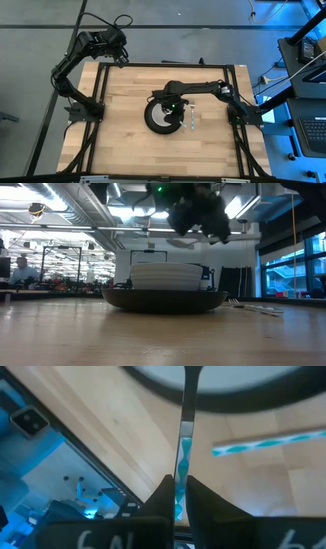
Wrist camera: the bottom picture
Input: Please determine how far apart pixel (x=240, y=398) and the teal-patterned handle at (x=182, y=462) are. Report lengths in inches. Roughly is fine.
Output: roughly 5 in
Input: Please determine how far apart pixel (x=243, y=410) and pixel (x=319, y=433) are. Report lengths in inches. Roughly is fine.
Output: roughly 3 in
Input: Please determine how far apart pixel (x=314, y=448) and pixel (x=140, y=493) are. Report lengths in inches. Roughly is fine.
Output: roughly 13 in
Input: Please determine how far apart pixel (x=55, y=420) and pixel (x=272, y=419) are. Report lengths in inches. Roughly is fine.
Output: roughly 14 in
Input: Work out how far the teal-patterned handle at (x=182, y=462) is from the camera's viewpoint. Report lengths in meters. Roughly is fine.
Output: roughly 0.09 m
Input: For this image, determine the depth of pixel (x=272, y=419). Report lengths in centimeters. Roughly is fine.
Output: roughly 18 cm
